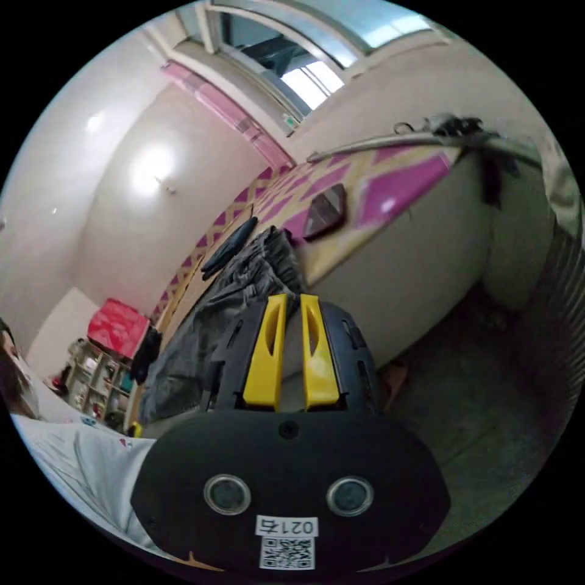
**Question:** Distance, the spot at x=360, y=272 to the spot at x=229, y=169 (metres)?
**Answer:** 2.327 m

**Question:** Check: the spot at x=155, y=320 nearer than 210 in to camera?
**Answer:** yes

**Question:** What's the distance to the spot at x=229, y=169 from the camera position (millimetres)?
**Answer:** 1712 mm

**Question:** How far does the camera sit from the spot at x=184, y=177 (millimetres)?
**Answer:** 1620 mm

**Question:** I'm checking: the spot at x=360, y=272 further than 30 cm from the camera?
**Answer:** no

